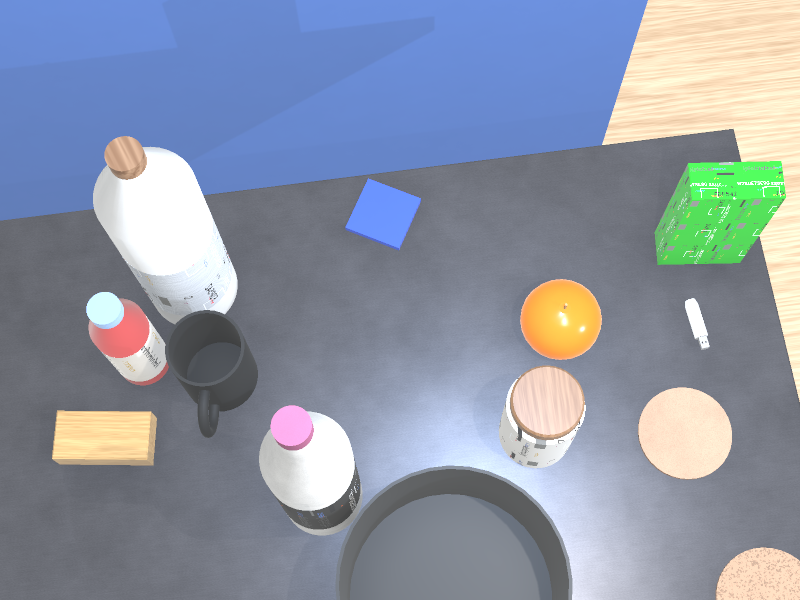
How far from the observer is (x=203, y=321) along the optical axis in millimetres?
1147

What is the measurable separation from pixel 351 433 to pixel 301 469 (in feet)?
0.805

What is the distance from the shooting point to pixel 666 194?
1.262 m

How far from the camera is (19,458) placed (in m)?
1.184

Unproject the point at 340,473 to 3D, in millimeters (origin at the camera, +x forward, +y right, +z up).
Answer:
(975, -48, -139)

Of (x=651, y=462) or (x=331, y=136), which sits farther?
(x=331, y=136)

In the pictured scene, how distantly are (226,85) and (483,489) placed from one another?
792mm

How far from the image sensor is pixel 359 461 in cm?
117.7

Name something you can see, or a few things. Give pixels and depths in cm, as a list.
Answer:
- box [719,211]: 110.6 cm
- bottle [311,470]: 94.7 cm

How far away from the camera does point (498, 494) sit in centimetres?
111.0

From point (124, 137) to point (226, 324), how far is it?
254 mm

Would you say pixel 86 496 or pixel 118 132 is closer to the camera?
pixel 86 496

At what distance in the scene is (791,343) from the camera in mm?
2194

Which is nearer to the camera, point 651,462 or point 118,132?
point 651,462

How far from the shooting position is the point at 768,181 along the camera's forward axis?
108.2 centimetres

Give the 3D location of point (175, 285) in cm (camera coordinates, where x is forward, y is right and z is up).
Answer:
(110.4, -20.4, 1.3)

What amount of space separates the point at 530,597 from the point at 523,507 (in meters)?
0.099

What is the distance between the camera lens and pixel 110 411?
1167 millimetres
